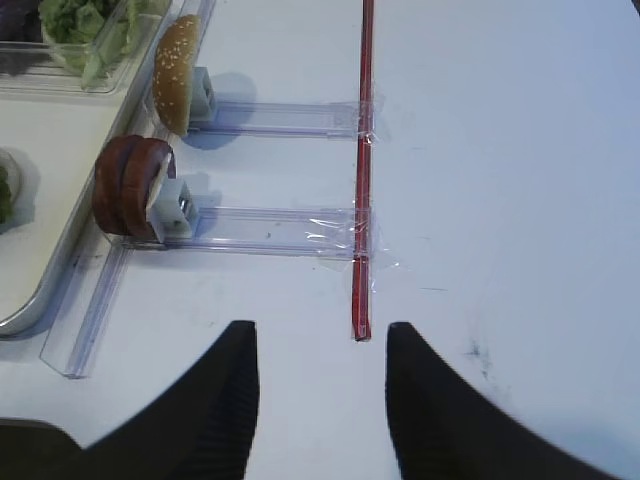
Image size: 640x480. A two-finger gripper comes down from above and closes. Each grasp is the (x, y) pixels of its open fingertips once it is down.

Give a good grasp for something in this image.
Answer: [[75, 219], [196, 170]]

